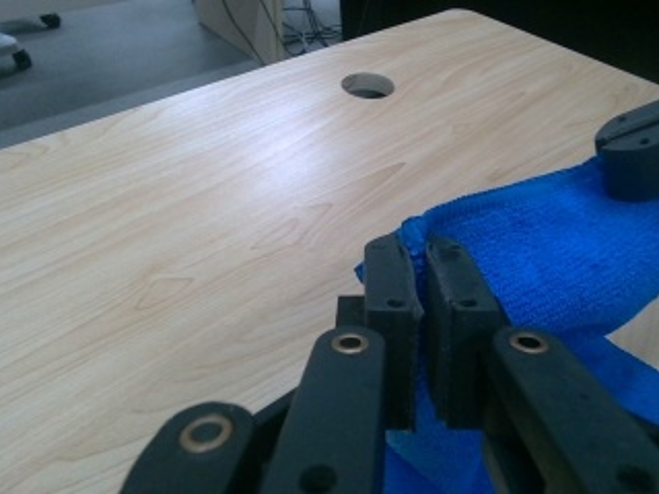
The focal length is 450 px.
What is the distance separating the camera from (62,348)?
22.2cm

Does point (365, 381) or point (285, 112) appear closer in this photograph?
point (365, 381)

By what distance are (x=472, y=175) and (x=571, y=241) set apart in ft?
0.70

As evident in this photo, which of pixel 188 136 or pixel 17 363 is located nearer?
pixel 17 363

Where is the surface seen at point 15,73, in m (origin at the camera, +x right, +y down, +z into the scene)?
(-1.041, -0.580, 1.567)

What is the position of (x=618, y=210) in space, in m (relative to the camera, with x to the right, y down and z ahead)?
(0.093, -0.012, 0.136)

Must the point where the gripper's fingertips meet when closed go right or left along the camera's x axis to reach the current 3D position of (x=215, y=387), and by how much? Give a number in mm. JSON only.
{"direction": "left", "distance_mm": 71}

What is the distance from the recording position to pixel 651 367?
0.697 feet

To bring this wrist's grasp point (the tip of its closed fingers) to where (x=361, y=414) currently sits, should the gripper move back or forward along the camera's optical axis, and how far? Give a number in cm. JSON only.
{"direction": "back", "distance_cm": 5.8}

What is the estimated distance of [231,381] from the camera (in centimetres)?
21.1

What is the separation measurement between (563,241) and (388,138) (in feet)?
0.82

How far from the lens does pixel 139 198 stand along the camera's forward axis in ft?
0.97

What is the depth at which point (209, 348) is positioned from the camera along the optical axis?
0.729 feet

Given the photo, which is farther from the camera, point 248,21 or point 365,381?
point 248,21

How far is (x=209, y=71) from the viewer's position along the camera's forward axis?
1.63 metres

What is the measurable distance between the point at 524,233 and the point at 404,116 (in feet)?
0.92

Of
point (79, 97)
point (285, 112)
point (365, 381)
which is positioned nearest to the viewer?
point (365, 381)

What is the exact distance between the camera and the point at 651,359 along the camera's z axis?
21.9 centimetres

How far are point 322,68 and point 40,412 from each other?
35.3cm

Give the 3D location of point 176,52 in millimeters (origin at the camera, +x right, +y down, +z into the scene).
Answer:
(-571, -730, 1720)

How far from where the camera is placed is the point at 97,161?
323 mm

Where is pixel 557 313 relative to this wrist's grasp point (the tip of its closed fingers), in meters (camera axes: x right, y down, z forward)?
(0.037, 0.009, -0.006)

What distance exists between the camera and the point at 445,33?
0.50 metres

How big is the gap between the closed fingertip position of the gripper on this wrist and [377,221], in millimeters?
176

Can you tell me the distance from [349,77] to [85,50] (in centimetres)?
165.8

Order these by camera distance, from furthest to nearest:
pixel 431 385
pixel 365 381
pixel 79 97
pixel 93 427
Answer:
1. pixel 79 97
2. pixel 93 427
3. pixel 431 385
4. pixel 365 381

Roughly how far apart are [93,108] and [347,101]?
1.32 meters
